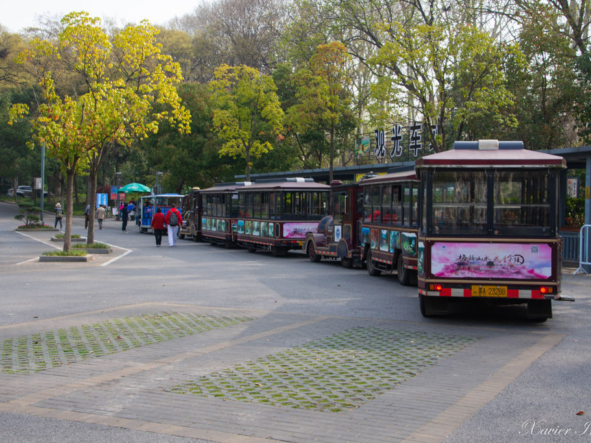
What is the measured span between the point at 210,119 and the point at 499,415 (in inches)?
1599

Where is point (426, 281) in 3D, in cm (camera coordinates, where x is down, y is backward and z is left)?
(91, -1015, -198)

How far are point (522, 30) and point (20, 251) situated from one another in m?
22.7

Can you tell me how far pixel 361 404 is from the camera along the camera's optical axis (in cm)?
608

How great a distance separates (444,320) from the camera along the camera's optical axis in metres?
10.6

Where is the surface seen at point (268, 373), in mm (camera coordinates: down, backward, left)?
(1612, -7097, 288)

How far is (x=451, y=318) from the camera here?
10832 millimetres

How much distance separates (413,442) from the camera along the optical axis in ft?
16.7

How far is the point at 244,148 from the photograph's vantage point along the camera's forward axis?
121 ft

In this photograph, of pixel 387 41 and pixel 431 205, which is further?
pixel 387 41

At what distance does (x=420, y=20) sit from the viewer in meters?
32.3

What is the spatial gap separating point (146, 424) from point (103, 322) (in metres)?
4.96

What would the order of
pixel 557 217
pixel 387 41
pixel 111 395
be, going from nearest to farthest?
pixel 111 395 → pixel 557 217 → pixel 387 41

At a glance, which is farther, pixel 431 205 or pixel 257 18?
pixel 257 18

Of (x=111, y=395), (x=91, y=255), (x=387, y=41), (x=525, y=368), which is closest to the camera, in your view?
(x=111, y=395)

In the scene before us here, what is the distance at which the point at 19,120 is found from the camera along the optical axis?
61807 mm

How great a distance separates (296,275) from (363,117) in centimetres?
3066

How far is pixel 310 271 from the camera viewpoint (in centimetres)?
1874

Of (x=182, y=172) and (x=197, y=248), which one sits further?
(x=182, y=172)

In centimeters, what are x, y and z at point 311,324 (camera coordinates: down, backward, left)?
(154, -1004, -23)

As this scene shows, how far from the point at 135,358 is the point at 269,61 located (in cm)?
4265

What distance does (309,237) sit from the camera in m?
22.5

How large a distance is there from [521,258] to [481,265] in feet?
1.96
